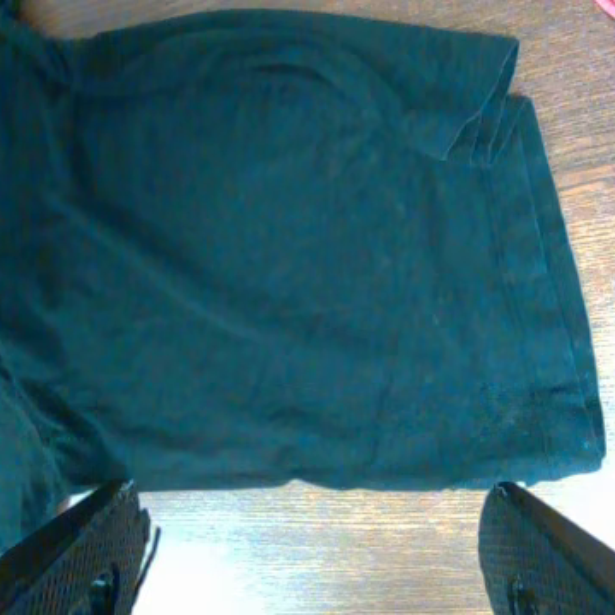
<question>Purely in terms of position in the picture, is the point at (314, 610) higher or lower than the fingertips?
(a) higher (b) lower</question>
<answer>b</answer>
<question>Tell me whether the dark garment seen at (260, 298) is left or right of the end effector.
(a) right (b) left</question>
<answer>b</answer>
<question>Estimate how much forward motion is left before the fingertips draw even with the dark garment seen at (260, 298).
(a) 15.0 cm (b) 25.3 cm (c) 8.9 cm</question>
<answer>b</answer>
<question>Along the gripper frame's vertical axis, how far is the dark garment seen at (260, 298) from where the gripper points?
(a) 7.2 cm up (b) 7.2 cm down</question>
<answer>b</answer>
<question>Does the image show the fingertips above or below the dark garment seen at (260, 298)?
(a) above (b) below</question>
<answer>b</answer>
